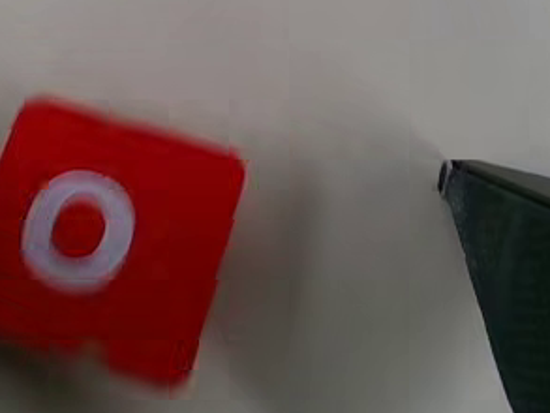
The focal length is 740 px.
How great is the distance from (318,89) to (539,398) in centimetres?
5.2

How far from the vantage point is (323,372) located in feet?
0.354

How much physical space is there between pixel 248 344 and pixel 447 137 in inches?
1.67

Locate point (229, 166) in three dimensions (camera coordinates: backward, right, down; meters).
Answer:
(-0.101, -0.006, -0.006)

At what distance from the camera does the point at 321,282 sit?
4.35 inches

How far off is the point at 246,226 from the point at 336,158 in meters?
0.017

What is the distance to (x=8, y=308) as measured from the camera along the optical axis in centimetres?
9.4

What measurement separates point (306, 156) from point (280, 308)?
0.075ft

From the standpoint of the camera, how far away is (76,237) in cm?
9.6

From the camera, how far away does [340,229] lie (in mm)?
112

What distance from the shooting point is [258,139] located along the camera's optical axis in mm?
112

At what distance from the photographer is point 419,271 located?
11.2 centimetres

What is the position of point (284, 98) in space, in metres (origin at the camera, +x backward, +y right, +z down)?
(-0.113, 0.001, -0.016)

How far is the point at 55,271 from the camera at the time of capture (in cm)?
9.5

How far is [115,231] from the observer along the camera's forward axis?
97mm

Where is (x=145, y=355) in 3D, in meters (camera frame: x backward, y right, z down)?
(-0.095, -0.016, 0.019)

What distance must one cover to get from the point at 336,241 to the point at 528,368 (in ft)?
0.107

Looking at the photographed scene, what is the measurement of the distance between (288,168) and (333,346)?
0.086ft
